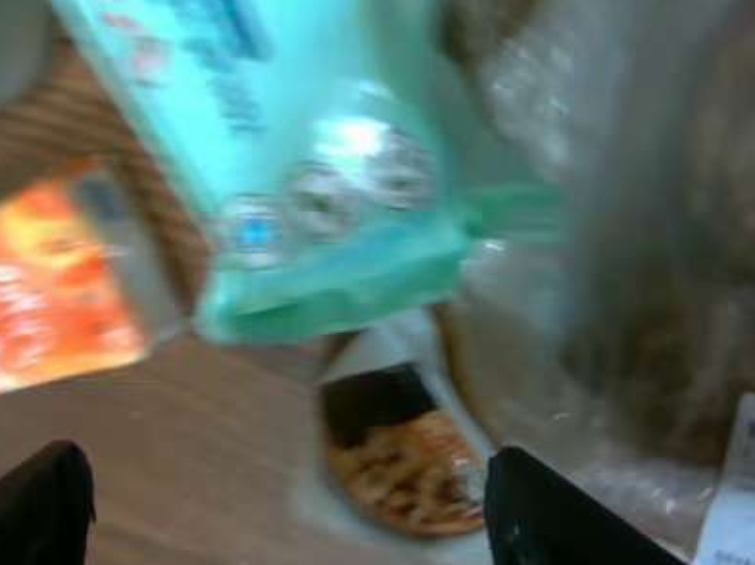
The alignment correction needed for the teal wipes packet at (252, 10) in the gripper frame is 0.7cm left and 6.4cm up.
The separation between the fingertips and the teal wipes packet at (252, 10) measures 7.4cm.
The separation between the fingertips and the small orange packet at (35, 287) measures 9.2cm.
